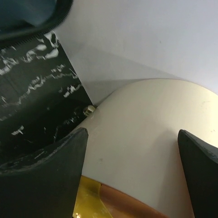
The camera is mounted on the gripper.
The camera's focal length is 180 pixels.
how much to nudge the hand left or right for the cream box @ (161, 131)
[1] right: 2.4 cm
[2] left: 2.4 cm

1

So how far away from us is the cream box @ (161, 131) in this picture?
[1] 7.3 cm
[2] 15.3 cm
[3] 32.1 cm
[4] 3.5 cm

2

